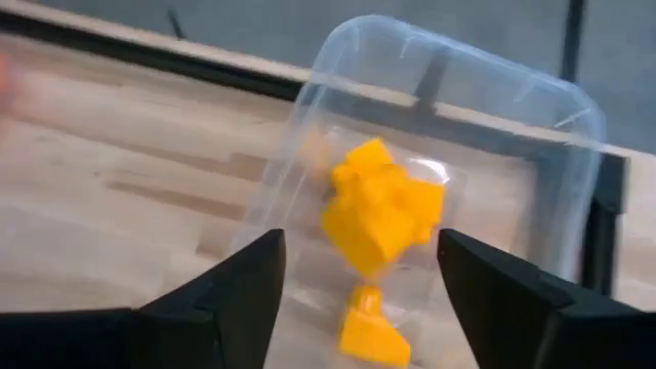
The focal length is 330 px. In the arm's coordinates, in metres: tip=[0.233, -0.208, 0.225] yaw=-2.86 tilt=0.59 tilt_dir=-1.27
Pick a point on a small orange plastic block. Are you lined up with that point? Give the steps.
Small orange plastic block: pixel (372, 341)
Going straight down, the gripper lands at: (349, 254)
Gap right in the image ≈ 0.020 m
Gap up in the image ≈ -0.077 m
Image right, in the arm's axes = (cos(yaw), sin(yaw)) = (cos(-2.86), sin(-2.86)) = (-0.961, -0.278)
Image up, in the arm's axes = (-sin(yaw), cos(yaw)) = (0.278, -0.961)
Move = gap right × image right + gap up × image up = 0.020 × (-0.961, -0.278) + (-0.077) × (0.278, -0.961) = (-0.041, 0.068) m
Target = tip + move = (0.233, -0.208) + (-0.041, 0.068) = (0.192, -0.140) m
Distance to move = √((-0.041)² + 0.068²) = 0.079 m
Lined up (within 0.02 m)? 0.079 ≥ 0.02, so no
